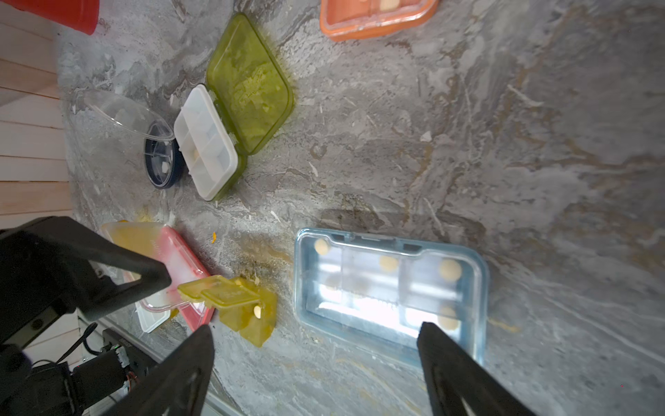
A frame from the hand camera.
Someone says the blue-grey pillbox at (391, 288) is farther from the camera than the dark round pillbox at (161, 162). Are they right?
no
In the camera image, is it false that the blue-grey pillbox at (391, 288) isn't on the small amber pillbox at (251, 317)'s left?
no
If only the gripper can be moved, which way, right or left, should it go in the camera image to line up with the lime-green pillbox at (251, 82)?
left
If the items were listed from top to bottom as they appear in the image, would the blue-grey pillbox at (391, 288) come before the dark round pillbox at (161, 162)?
no
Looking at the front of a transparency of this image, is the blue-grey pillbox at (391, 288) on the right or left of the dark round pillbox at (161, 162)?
right
